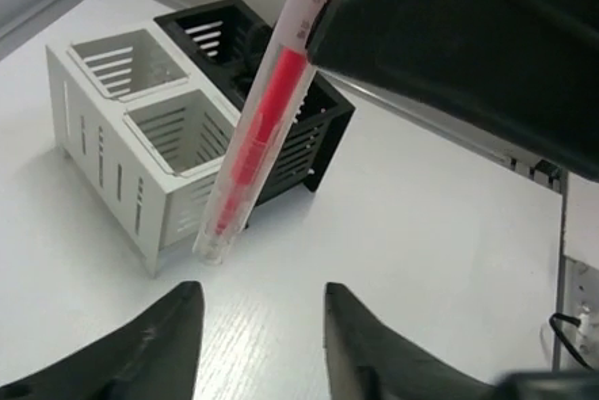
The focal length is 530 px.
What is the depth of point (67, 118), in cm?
48.8
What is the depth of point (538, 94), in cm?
10.8
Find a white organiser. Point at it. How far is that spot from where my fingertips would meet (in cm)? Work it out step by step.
Where the fingertips would meet: pixel (260, 293), depth ≈ 14.9 cm
White organiser: pixel (144, 122), depth ≈ 45.2 cm
Forward = object depth − fingertip depth = 45.2 − 14.9 = 30.3 cm
Right of the fingertips ≈ -11.1 cm
Down from the fingertips ≈ -11.2 cm
Distance = √(forward² + right² + down²) = √(30.3² + (-11.1)² + (-11.2)²) = 34.2 cm
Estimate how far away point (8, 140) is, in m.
0.537
